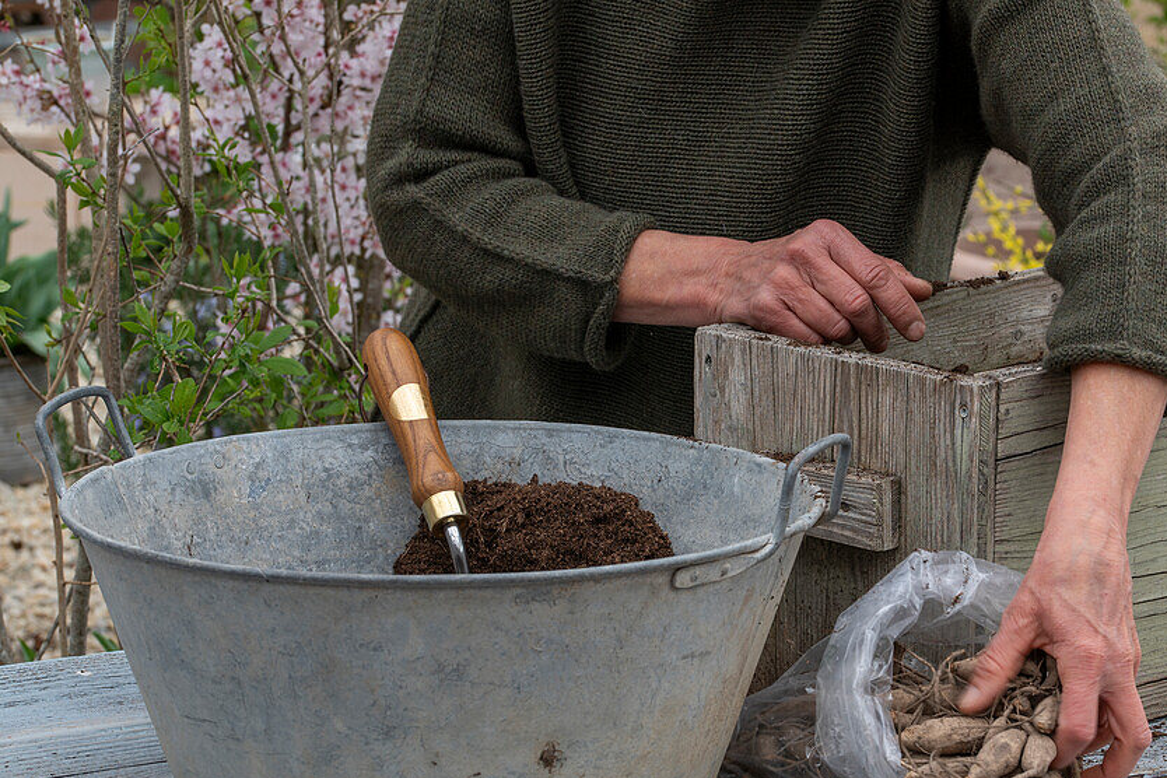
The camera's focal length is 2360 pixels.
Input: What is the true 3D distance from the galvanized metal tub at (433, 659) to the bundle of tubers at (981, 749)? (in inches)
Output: Somewhere around 11.7 in.
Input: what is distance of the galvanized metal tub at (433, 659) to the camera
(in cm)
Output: Maybe 114.3 cm.
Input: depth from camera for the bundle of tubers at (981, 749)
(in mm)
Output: Estimated at 1241 mm.
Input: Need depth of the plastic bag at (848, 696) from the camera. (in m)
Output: About 1.261 m.
